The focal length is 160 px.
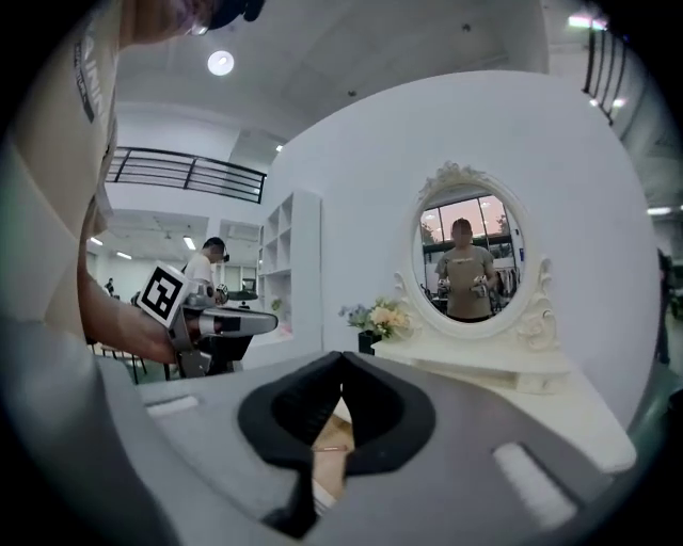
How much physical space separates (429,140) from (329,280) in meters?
1.092

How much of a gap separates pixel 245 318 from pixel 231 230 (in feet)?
12.606

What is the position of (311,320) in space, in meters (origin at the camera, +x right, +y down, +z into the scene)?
(-0.237, 0.370, 1.210)

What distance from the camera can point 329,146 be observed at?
4.351 ft

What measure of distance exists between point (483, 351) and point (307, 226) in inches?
52.05

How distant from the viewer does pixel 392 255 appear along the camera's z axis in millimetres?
808

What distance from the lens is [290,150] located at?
85.32 inches

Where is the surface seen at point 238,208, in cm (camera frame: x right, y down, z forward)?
(-211.4, -132.0, 285.3)

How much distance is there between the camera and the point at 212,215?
2518mm

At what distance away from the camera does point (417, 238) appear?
70.5cm

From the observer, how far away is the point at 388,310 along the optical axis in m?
0.703

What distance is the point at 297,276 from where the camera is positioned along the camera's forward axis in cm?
116.7

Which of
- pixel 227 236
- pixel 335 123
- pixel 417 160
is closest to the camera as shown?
pixel 417 160

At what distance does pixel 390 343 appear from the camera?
2.230ft

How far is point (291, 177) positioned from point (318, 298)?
5.704 ft

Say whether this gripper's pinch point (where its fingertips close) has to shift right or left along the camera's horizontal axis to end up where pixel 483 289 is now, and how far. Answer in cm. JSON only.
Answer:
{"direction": "right", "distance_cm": 55.5}

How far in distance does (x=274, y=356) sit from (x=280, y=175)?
8.778 feet

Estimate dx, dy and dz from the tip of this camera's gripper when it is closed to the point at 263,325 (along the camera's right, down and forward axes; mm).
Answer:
(-105, 23, 104)

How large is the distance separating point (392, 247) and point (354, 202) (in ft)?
1.476

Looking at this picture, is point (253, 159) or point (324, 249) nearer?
point (324, 249)

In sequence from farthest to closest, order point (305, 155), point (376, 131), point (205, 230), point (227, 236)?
point (227, 236) → point (205, 230) → point (305, 155) → point (376, 131)

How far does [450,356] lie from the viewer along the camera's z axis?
1.565ft

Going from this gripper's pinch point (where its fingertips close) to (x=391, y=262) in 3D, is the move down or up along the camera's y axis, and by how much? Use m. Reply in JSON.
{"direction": "up", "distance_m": 0.104}

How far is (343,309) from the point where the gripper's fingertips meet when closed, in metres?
0.827

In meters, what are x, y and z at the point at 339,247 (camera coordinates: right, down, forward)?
(-0.013, -0.177, 1.137)

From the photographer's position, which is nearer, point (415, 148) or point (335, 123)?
point (415, 148)

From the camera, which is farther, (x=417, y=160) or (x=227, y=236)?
(x=227, y=236)
